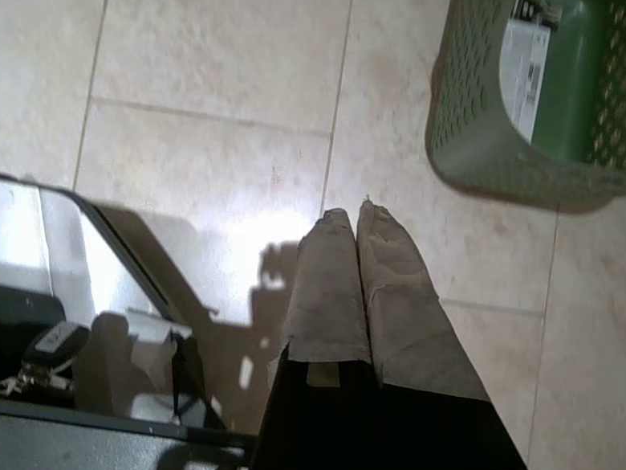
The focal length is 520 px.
[request] How far is the point at (x=453, y=275) from me, looking through this camera in cm? No need to be exact. Tell me briefly.
[reply] Measured from the camera, the point at (x=453, y=275) is 73 centimeters away.
[request] How far do you reckon the point at (x=333, y=52) is from the point at (x=525, y=113) in cm? No need to be exact. Tell me briefly.
[reply] Measured point to point, the point at (x=333, y=52) and the point at (x=525, y=113) are 29 centimeters apart.
[request] Range to the point at (x=333, y=52) in cm? No need to be exact. Tell me briefly.
[reply] From where the picture was taken, the point at (x=333, y=52) is about 73 centimeters away.
[request] Tell me how far into the scene the point at (x=525, y=113) sits, measured from the camera. Use cm. No need to be exact. Tell me briefly.
[reply] The camera is separated from the point at (x=525, y=113) by 75 centimeters.
[request] Please report the distance between the lens and the point at (x=193, y=55). Use cm. No need to be exact. Tell me briefly.
[reply] The camera is separated from the point at (x=193, y=55) by 72 centimeters.
